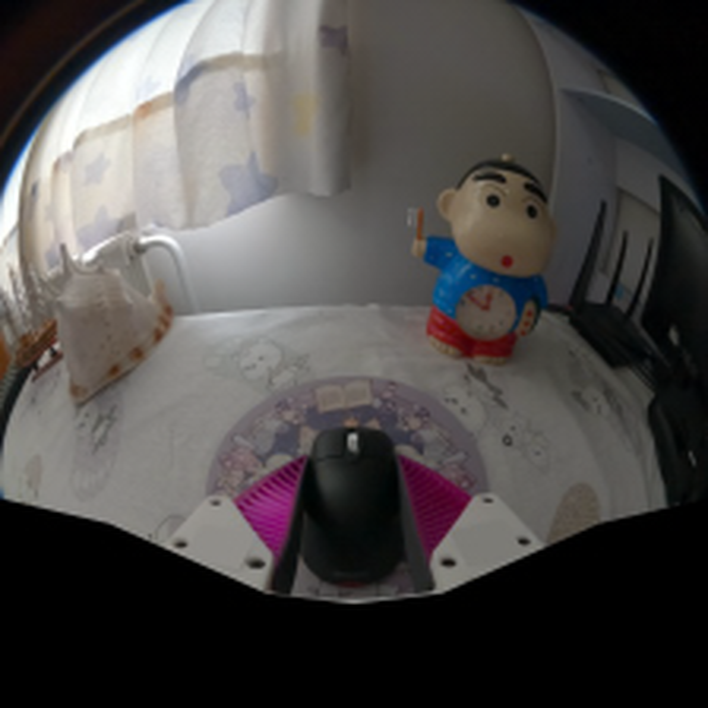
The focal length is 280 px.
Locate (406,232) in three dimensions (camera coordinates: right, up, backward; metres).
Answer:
(0.107, 0.247, -0.524)

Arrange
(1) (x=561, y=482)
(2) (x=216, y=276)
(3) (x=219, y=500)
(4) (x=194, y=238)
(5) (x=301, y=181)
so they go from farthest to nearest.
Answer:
(2) (x=216, y=276) > (4) (x=194, y=238) > (5) (x=301, y=181) > (1) (x=561, y=482) > (3) (x=219, y=500)

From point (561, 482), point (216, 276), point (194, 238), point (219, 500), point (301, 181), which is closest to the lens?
point (219, 500)

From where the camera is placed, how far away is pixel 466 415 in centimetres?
24.1

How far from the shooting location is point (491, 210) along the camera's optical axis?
18.7 cm

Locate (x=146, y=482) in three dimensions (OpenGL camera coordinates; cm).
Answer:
(-18.3, -11.4, -16.9)

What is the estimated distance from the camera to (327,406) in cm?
24.8

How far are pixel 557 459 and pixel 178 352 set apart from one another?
0.441 metres

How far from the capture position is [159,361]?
28.0 cm

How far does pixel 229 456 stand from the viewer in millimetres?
203

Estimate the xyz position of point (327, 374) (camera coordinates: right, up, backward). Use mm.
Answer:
(-27, -22, -277)

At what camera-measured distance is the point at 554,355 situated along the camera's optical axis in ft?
1.018

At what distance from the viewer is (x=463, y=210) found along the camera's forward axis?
0.212m

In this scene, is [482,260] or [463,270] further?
[463,270]

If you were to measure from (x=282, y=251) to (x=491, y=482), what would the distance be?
21.61 inches

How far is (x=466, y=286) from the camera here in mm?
251

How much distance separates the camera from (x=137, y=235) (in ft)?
1.382

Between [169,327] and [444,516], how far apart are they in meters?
0.403

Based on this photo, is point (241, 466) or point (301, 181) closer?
point (241, 466)

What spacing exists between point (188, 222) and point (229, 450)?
39.5 cm

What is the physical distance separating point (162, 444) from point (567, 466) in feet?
1.274

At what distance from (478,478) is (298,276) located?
529mm
